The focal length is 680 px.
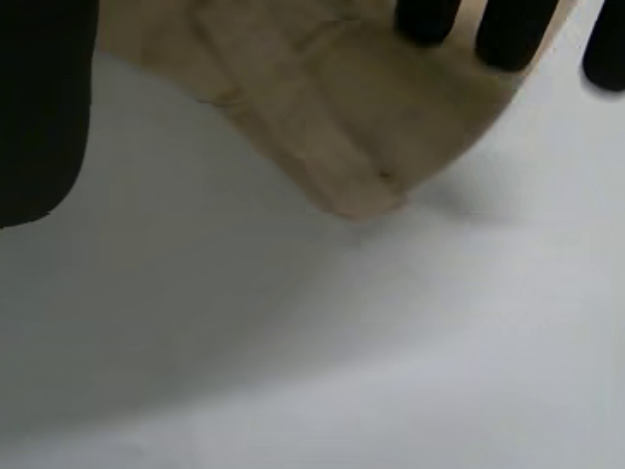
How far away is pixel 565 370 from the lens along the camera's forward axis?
188 mm

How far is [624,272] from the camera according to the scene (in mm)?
234

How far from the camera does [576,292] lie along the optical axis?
0.208 meters

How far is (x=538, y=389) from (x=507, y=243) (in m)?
0.042

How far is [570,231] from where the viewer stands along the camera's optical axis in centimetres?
21.9

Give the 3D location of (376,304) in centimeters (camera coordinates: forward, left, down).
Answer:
(15.2, -1.4, 1.5)

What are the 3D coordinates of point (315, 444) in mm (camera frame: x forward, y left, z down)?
(127, -1, 38)

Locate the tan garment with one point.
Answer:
(277, 66)

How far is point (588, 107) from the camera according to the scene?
291 mm

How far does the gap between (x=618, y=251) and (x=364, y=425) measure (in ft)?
0.481

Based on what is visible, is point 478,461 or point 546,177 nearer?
point 478,461

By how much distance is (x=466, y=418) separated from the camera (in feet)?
0.506

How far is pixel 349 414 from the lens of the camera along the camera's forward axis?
0.440 ft

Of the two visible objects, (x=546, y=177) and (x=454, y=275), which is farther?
(x=546, y=177)

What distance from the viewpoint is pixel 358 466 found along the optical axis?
13.0 centimetres

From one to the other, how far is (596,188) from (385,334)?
0.136m

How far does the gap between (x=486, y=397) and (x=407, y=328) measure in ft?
0.091
